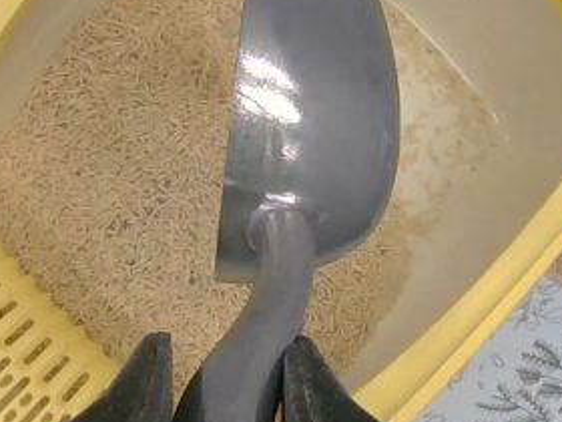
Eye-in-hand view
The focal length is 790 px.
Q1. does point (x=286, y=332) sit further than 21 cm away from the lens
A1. no

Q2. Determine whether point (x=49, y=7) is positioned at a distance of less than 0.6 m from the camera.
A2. yes

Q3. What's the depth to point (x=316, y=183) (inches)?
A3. 6.7 in

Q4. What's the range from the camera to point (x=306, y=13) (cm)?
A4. 17.6 cm

